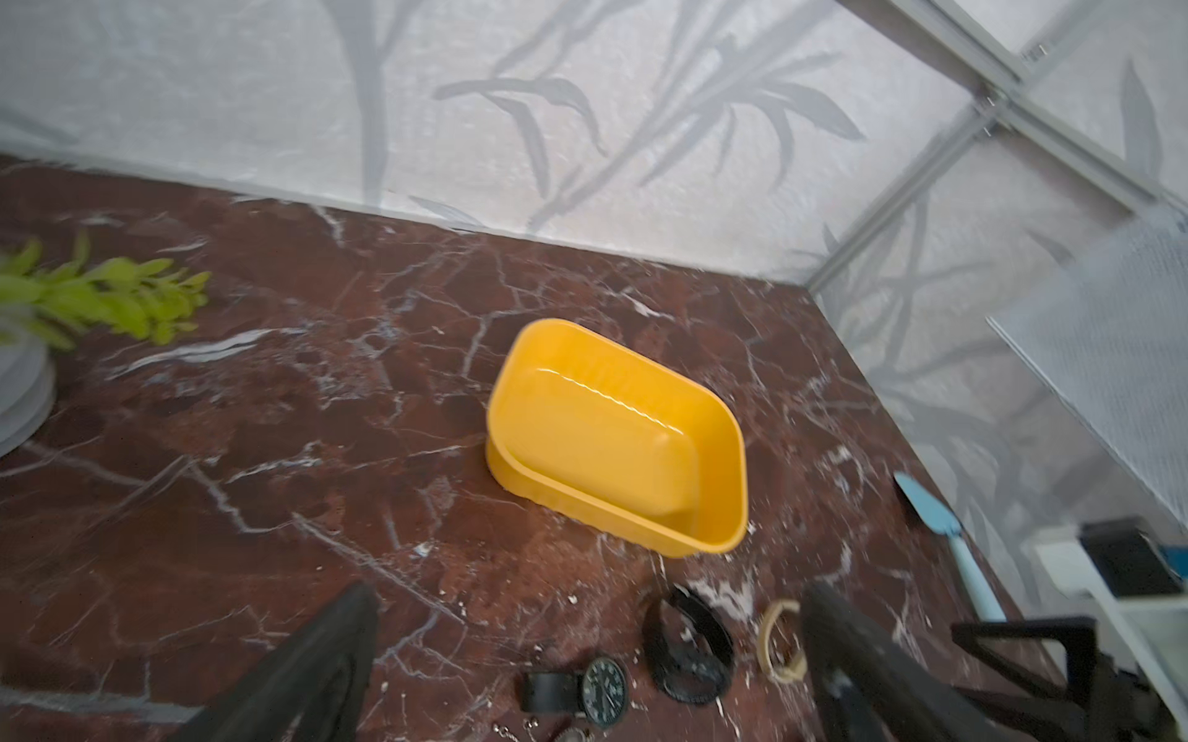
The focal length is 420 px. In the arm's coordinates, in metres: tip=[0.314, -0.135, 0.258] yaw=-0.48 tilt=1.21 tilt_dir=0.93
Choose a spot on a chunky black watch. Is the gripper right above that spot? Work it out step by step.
Chunky black watch: pixel (690, 673)
Where the gripper would land: (436, 697)
Offset right in the image ≈ 0.169 m
Offset up in the image ≈ 0.016 m
Image right, in the arm's axes = (cos(yaw), sin(yaw)) = (cos(-0.48), sin(-0.48)) = (0.887, -0.462)
Image up, in the arm's axes = (-sin(yaw), cos(yaw)) = (0.462, 0.887)
Move = offset right × image right + offset up × image up = 0.169 × (0.887, -0.462) + 0.016 × (0.462, 0.887) = (0.157, -0.064) m
Target = tip + move = (0.314, -0.135) + (0.157, -0.064) = (0.471, -0.199) m
Distance to move = √(0.157² + (-0.064)²) = 0.170 m
Lined up (within 0.02 m)? 0.170 ≥ 0.02, so no
